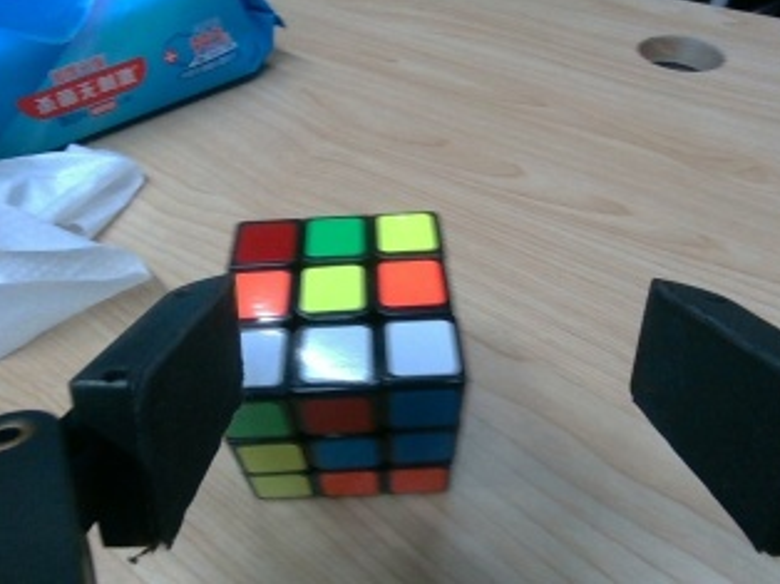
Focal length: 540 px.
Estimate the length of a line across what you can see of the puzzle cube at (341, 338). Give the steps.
Real size ~ 7.5 cm
Endpoints: (336, 218), (349, 496)
Apparent size = sqrt((349 - 336)**2 + (496 - 218)**2) = 278 px
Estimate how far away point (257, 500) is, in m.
0.152
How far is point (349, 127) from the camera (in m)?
0.282
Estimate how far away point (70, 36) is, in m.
0.241
